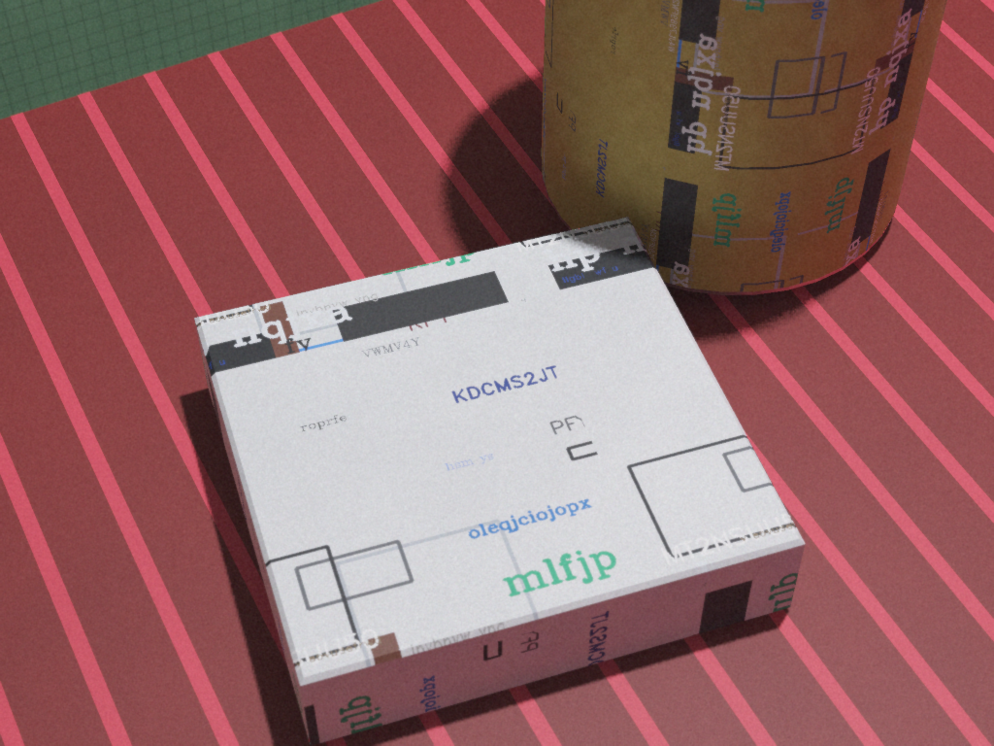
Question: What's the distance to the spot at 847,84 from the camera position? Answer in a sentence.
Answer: I'd estimate 29.5 centimeters.

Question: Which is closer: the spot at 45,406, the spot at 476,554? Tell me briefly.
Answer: Looks like the spot at 476,554.

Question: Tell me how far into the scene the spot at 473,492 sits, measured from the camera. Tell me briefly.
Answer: 28.0 centimeters from the camera.

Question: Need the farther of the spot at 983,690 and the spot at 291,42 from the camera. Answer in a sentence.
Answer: I'd go with the spot at 291,42.

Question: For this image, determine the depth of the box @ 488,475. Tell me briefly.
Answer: Roughly 28.2 centimeters.

